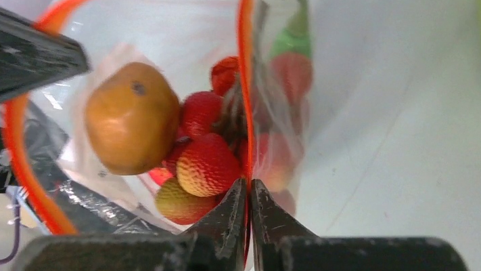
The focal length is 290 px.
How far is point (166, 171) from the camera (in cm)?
20.3
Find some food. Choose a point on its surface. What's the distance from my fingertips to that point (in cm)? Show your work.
Where the fingertips would meet: at (248, 185), depth: about 14.9 cm
Food: at (132, 106), depth: about 16.7 cm
Ahead = object depth - fingertip depth = 16.7 - 14.9 = 1.8 cm
Right of the fingertips: about -6.7 cm
Down from the fingertips: about -4.3 cm
Straight-line distance = sqrt(ahead^2 + right^2 + down^2) = sqrt(1.8^2 + (-6.7)^2 + (-4.3)^2) = 8.2 cm
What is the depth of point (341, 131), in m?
0.341
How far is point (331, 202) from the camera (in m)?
0.329
